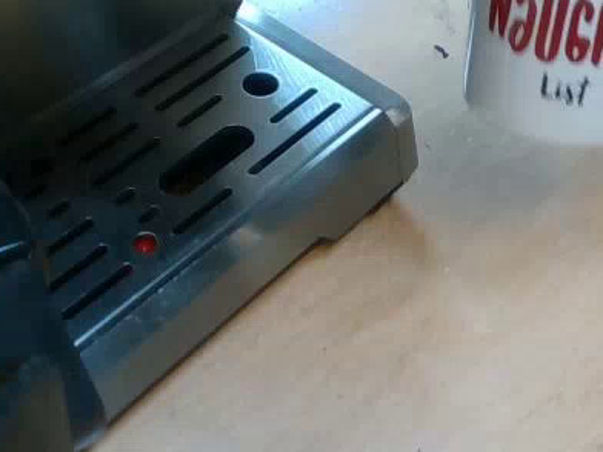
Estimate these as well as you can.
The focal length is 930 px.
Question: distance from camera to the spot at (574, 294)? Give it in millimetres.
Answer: About 469 mm.

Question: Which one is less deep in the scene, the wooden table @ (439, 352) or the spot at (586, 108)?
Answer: The spot at (586, 108).

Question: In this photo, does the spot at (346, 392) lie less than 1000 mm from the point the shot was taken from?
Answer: Yes.

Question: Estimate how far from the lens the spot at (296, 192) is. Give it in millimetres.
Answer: About 433 mm.

